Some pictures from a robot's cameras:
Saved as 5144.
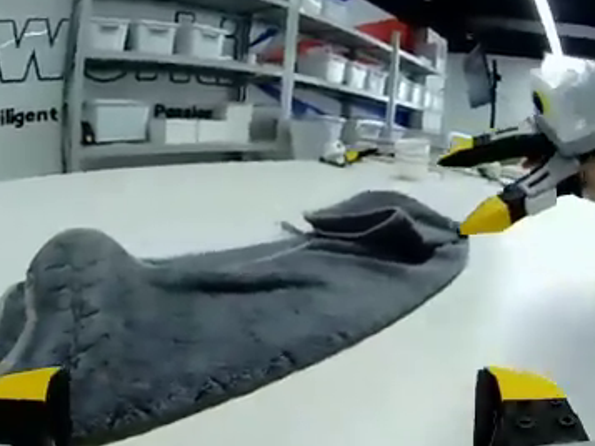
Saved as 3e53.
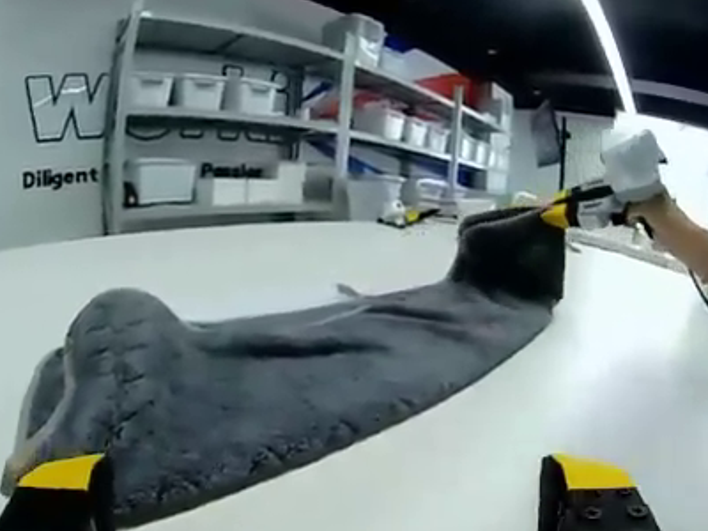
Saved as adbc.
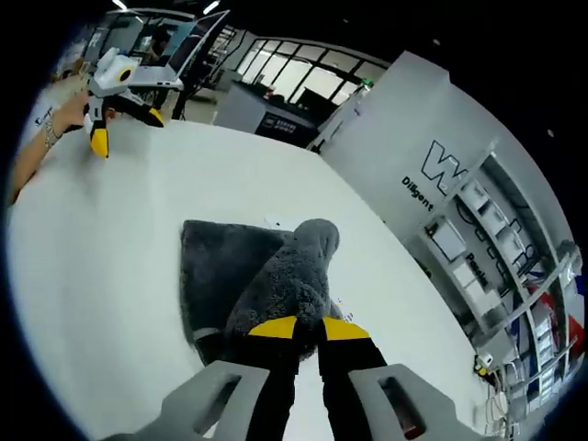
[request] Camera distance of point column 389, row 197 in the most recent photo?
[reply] The camera depth at point column 389, row 197 in the most recent photo is 7.7 ft.
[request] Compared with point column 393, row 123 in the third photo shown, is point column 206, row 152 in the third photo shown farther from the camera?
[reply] no
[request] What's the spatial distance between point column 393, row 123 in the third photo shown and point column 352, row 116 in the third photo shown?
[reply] A string stretched from point column 393, row 123 in the third photo shown to point column 352, row 116 in the third photo shown would measure 1.8 ft.
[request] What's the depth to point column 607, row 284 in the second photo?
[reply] The camera depth at point column 607, row 284 in the second photo is 2.5 ft.
